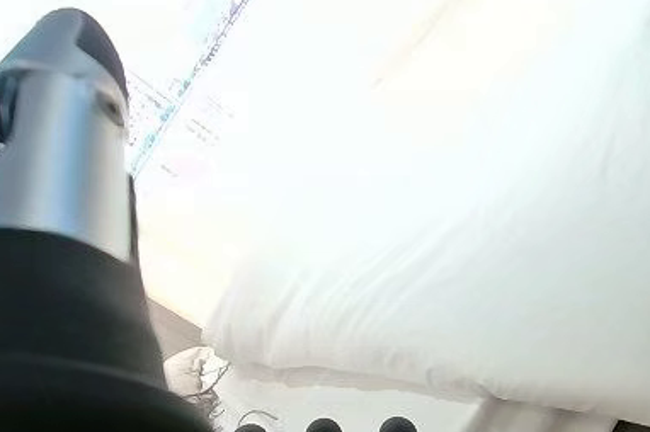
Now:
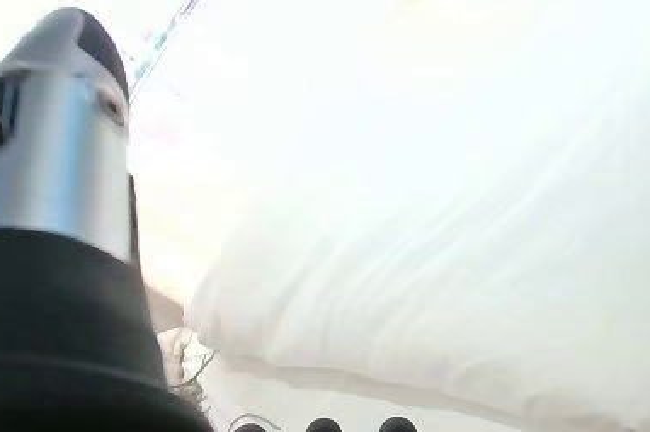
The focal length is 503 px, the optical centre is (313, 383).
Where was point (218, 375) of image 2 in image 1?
[231, 383]
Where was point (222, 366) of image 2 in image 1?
[233, 376]
